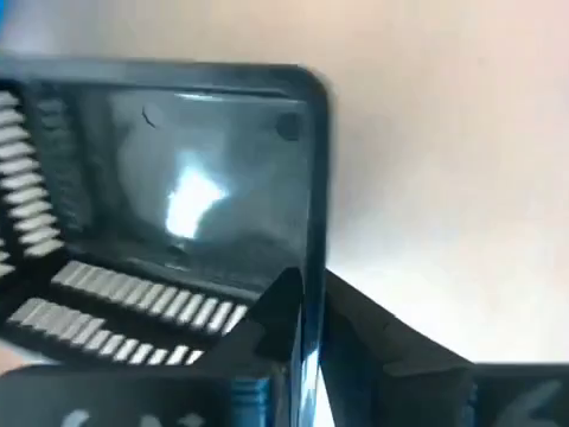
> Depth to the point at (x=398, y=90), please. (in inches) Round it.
6
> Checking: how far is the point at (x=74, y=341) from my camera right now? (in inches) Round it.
6
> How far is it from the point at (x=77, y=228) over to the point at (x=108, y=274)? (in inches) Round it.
1
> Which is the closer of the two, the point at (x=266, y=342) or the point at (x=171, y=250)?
point at (x=266, y=342)
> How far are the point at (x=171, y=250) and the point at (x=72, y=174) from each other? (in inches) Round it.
2
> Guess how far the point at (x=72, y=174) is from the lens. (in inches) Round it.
7
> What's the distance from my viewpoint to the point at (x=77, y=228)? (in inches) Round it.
7
